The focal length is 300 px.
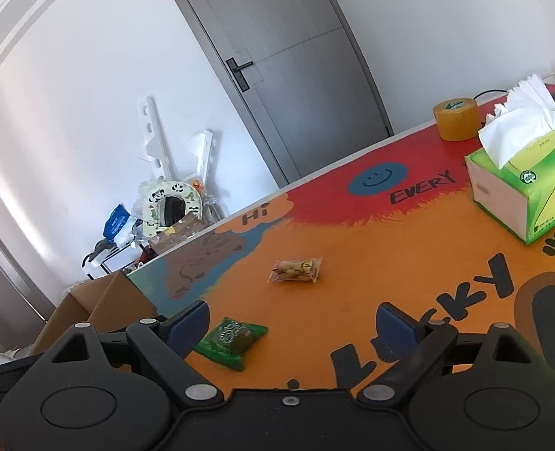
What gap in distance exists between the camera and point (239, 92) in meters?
1.70

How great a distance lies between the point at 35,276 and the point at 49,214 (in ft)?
2.26

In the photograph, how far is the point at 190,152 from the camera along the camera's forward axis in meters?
1.83

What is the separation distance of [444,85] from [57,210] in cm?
261.2

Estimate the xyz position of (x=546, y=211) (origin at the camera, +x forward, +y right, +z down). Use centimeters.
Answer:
(17.8, 22.4, -1.4)

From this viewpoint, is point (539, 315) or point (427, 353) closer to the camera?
point (427, 353)

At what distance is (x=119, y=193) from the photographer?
192.4 centimetres

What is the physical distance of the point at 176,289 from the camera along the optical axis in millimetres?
444

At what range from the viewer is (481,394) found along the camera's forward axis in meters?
0.05

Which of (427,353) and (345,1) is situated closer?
(427,353)

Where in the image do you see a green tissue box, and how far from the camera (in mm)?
[534,184], 172 mm

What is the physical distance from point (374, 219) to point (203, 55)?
1.69 metres

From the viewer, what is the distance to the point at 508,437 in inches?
1.27

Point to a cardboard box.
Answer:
(92, 306)

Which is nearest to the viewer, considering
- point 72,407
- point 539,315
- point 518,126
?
point 72,407

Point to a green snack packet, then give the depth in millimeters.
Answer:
(231, 341), 261 millimeters

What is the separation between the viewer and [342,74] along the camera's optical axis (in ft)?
5.54

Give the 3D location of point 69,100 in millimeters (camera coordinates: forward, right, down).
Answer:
(1576, -1433, -860)

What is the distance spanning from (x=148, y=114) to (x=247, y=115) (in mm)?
630

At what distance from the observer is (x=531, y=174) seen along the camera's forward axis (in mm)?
179
